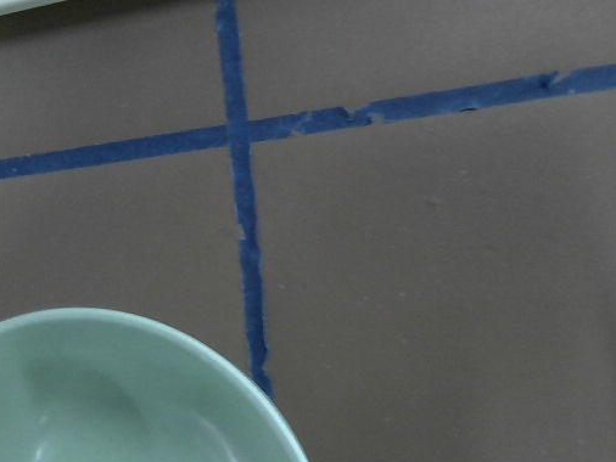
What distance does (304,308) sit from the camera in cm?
24.0

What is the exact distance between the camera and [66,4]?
273 mm

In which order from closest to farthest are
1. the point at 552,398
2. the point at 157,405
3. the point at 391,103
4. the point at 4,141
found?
1. the point at 157,405
2. the point at 552,398
3. the point at 391,103
4. the point at 4,141

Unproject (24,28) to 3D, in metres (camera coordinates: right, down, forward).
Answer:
(-0.140, -0.101, 0.276)

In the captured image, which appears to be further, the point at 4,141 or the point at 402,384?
the point at 4,141

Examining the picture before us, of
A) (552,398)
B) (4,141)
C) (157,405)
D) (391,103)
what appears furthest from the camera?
(4,141)

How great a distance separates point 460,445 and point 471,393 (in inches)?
0.84

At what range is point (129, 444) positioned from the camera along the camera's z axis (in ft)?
0.606

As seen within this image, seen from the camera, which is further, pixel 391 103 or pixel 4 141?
pixel 4 141

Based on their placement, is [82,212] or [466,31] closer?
[466,31]

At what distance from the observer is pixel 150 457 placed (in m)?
0.185

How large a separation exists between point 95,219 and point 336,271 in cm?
11.6

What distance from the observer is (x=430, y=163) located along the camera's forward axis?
0.781ft

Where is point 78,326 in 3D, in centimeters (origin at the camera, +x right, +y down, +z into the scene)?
(-7.2, 3.0, 17.3)

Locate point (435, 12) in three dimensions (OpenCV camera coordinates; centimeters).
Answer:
(5.3, -9.2, 24.4)

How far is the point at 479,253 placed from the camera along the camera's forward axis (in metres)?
0.232

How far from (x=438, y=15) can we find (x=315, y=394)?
0.553 ft

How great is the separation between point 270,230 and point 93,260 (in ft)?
0.283

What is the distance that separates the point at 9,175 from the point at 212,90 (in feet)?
0.361

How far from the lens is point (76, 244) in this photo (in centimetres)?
26.1

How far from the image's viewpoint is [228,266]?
0.248 metres

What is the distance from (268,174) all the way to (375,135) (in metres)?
0.049

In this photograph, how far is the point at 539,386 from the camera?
223 millimetres
